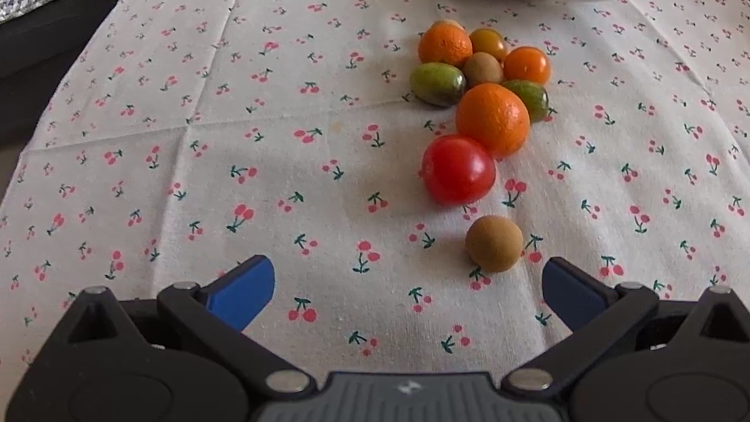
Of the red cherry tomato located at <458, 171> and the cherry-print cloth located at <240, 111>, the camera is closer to the red cherry tomato.
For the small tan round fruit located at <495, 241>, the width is 0.028 m.
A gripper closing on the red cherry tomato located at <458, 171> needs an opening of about 0.037 m.
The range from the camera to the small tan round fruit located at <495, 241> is 0.189 m.
